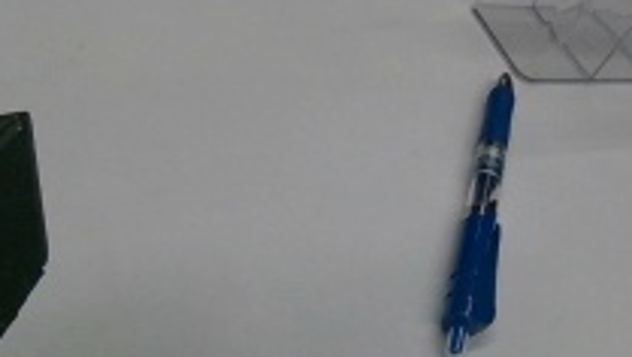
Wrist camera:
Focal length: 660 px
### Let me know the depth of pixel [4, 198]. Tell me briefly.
79 millimetres, roughly.

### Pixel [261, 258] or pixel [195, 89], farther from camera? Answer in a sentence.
It would be pixel [195, 89].

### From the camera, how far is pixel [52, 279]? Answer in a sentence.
It's roughly 186 millimetres from the lens.

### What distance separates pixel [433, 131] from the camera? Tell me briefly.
270 millimetres, roughly.

